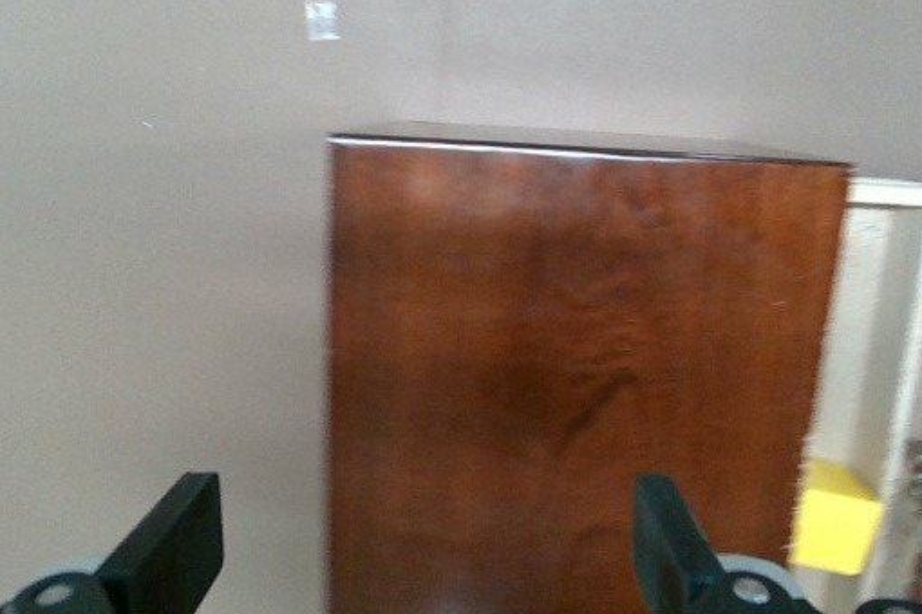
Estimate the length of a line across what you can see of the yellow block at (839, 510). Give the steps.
Physical size ~ 6.0 cm
Edges: (826, 569), (848, 471)
Size in pixels = sqrt((848 - 826)**2 + (569 - 471)**2) = 100 px
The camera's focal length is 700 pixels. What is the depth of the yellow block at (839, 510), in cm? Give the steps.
Distance = focal length * physical size / size in pixels = 700 * 6.0 / 100 = 42.0 cm
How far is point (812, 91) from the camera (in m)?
0.529
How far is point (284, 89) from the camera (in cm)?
55.0
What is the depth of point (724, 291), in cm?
34.9
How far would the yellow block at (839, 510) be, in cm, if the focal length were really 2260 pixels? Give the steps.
Distance = focal length * physical size / size in pixels = 2260 * 6.0 / 100 = 135.6 cm
